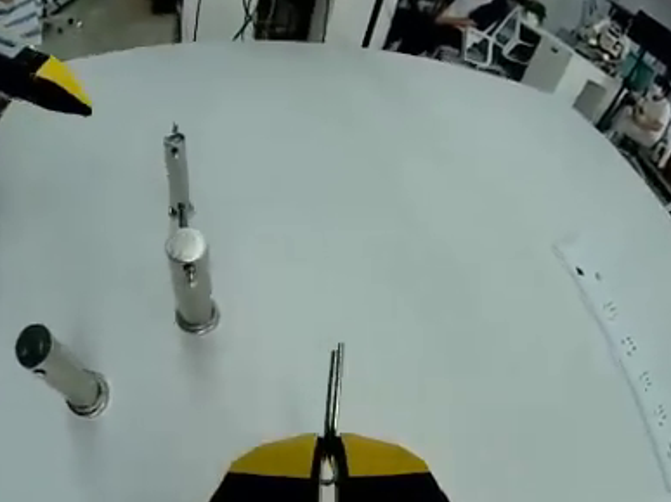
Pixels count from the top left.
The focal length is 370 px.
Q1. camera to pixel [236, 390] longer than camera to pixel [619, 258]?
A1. no

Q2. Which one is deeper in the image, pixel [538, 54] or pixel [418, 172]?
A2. pixel [538, 54]

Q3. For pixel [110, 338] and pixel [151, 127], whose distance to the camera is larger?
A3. pixel [151, 127]

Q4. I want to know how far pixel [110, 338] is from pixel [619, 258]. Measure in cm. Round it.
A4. 54

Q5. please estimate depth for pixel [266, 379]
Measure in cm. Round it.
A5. 19

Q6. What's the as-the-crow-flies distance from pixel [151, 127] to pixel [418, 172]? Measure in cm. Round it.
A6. 26

